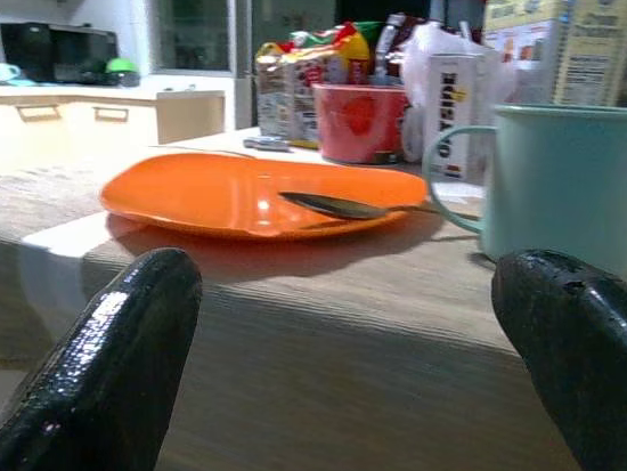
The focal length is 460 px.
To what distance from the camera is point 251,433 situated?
9.16 inches

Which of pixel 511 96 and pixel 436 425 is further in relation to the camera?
pixel 511 96

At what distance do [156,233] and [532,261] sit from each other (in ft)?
0.715

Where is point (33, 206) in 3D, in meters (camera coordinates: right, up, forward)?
(-0.191, 0.019, 0.314)

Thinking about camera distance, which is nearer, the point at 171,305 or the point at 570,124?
the point at 171,305

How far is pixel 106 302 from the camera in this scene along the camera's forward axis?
0.237 ft

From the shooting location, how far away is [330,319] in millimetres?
191

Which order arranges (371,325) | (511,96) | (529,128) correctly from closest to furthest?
1. (371,325)
2. (529,128)
3. (511,96)

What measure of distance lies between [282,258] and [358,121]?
0.305 metres

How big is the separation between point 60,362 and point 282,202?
258mm

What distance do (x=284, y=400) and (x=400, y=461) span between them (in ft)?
0.190

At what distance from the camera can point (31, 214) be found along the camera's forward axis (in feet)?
0.975

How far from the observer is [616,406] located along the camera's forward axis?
0.066 m

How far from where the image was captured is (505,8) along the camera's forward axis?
480mm

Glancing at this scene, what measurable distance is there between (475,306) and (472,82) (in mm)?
297

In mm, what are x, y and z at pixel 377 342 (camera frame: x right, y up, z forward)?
(26, -43, 186)

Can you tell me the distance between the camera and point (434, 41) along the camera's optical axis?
447 millimetres

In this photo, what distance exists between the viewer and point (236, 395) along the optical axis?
0.739 ft

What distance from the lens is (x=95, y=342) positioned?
0.209 ft

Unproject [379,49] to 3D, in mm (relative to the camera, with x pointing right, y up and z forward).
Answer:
(84, 239, 599)

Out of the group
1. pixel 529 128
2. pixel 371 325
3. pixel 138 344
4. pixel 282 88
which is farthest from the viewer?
pixel 282 88

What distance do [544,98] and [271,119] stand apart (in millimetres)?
354

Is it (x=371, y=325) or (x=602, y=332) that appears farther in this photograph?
(x=371, y=325)
